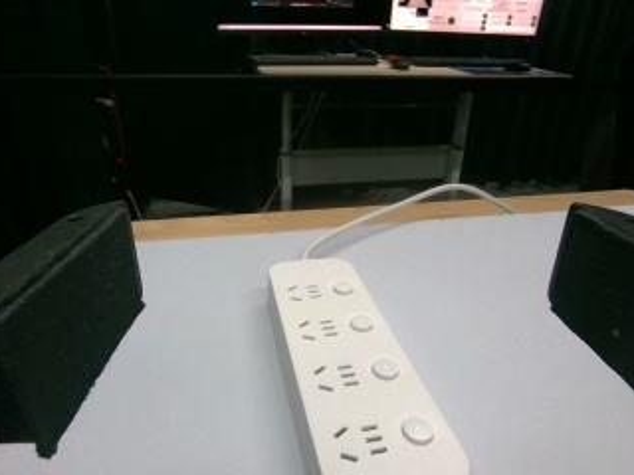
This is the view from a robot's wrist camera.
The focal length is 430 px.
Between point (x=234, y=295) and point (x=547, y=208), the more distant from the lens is point (x=547, y=208).
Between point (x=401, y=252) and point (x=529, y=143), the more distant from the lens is point (x=529, y=143).
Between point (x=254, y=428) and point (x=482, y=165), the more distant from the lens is point (x=482, y=165).
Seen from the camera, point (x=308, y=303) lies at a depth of 30.4 centimetres.
